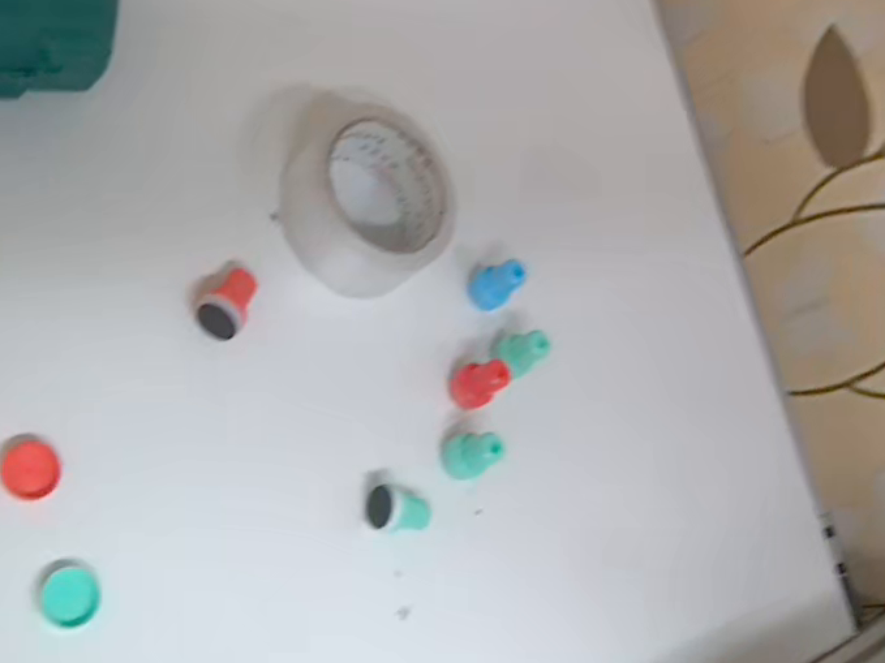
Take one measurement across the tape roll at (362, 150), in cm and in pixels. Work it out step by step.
Real span ≈ 10.5 cm
Opposite edges: (288, 238), (443, 165)
Span in the image = √((443 - 288)² + (238 - 165)²) = 171 px
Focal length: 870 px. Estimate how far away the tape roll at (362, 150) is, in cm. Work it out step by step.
Distance from the camera = focal length × real span / span in the image = 870 × 10.5 / 171 = 53.4 cm
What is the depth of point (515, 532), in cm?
54.7
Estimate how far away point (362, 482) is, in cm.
49.9
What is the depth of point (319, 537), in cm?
47.8
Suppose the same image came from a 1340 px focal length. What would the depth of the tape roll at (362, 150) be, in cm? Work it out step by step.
Distance from the camera = focal length × real span / span in the image = 1340 × 10.5 / 171 = 82.3 cm
